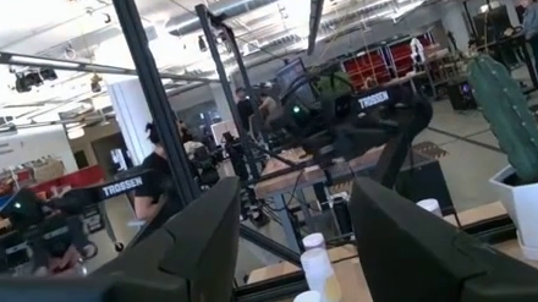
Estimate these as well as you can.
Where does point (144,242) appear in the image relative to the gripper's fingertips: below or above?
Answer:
In the image, point (144,242) is below the gripper's fingertips.
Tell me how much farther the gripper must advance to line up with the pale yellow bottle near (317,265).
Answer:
The pale yellow bottle near (317,265) is 26.9 centimetres ahead.
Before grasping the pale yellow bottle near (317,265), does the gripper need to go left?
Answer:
No.
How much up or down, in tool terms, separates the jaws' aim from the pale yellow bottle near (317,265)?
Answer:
Nudge it 25.2 centimetres down.
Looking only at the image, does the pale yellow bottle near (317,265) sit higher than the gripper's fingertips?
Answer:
No.
